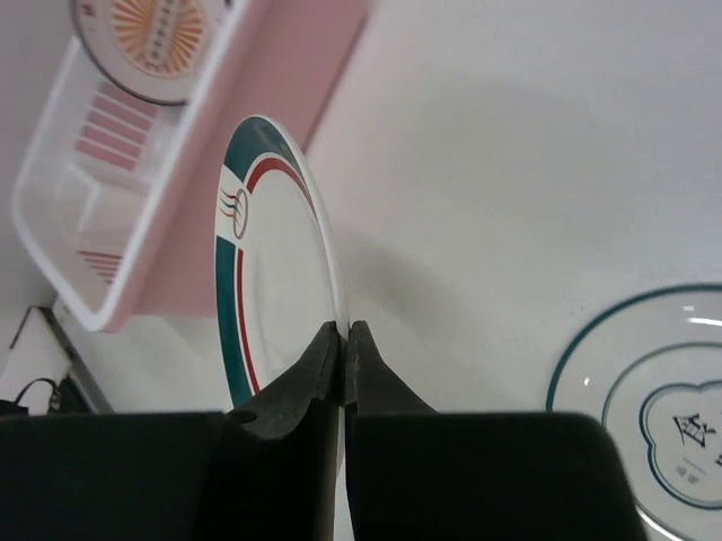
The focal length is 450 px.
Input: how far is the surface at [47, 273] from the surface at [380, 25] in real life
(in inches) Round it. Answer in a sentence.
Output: In the real scene, the surface at [380, 25] and the surface at [47, 273] are separated by 17 in, point to point.
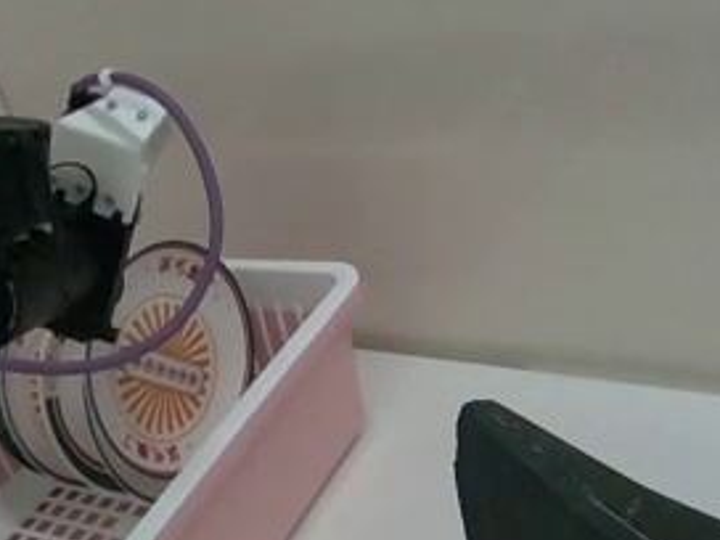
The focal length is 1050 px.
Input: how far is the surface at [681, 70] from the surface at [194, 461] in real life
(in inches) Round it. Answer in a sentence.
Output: In the real scene, the surface at [194, 461] and the surface at [681, 70] are separated by 16 in, point to point.
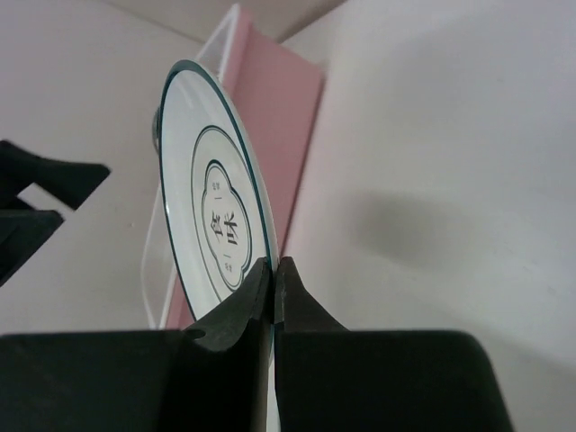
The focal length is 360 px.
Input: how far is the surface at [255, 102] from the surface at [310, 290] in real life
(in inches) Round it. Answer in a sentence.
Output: In the real scene, the surface at [310, 290] and the surface at [255, 102] are separated by 9 in, point to point.
